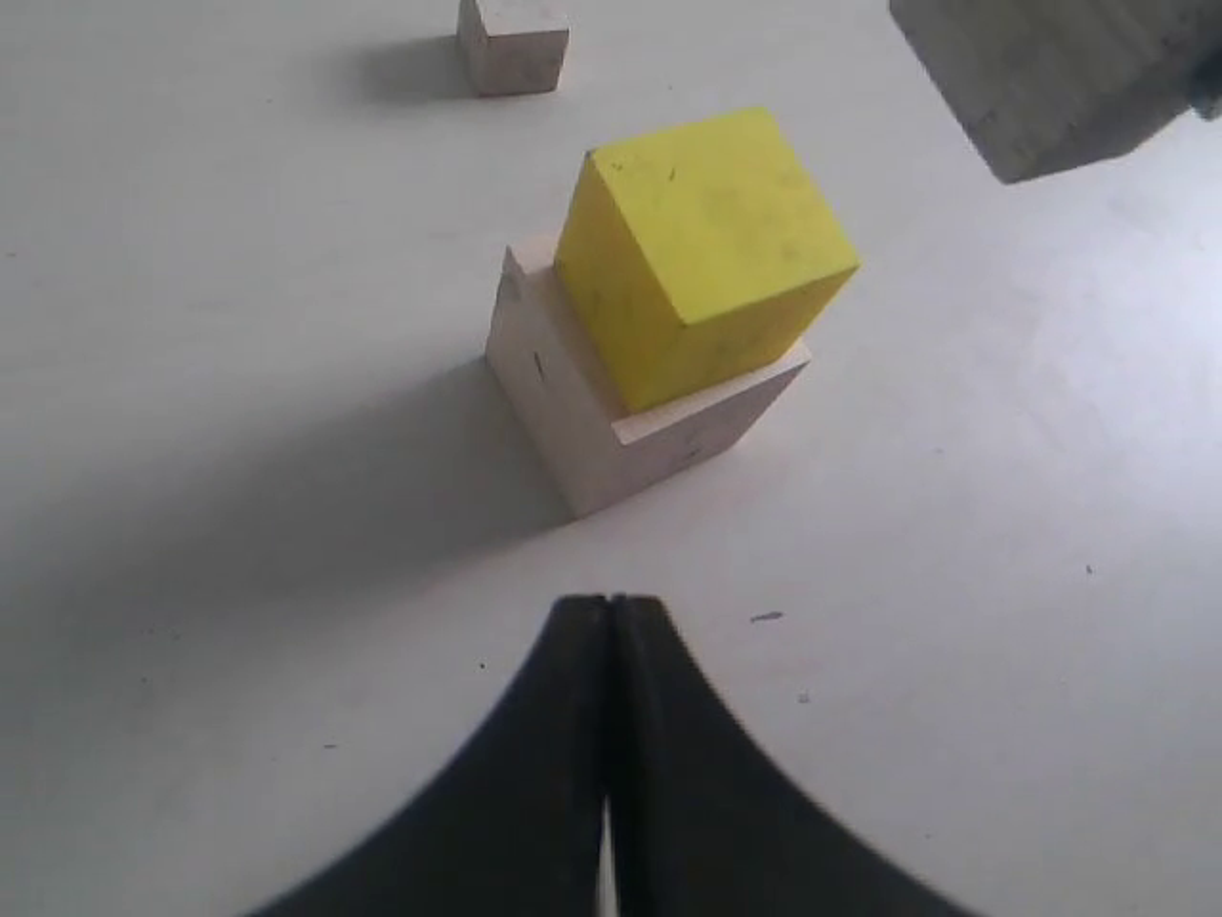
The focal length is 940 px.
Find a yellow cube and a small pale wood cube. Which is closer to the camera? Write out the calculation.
Yellow cube: at (701, 253), depth ≈ 25.6 cm
Small pale wood cube: at (510, 39), depth ≈ 41.1 cm
Comparison: 25.6 < 41.1
Closer to the camera: yellow cube
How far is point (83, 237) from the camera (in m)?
0.370
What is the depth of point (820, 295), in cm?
27.5
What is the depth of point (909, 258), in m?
0.456
